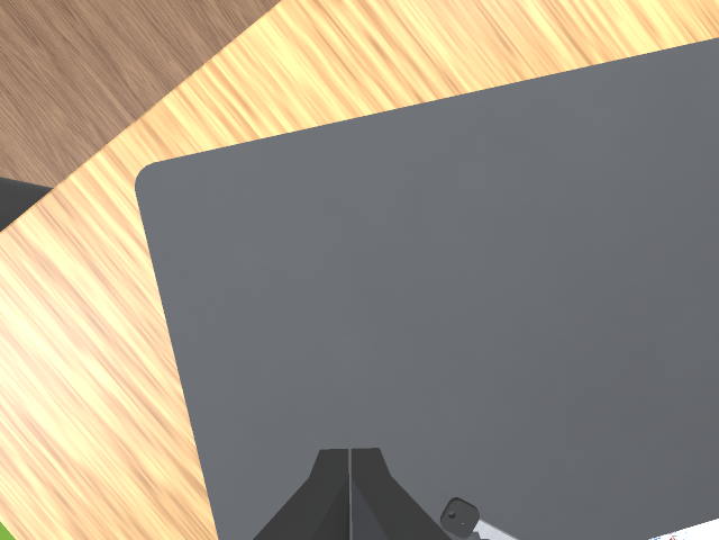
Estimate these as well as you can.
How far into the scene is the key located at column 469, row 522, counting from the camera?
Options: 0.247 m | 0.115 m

0.247 m

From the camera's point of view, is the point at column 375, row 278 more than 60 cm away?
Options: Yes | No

No

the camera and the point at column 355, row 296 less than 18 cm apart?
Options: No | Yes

No

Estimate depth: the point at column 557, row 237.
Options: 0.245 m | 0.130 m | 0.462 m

0.245 m

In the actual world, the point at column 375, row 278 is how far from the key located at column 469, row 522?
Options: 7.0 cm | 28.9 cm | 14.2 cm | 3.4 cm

14.2 cm

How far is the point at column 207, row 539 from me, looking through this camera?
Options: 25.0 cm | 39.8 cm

25.0 cm

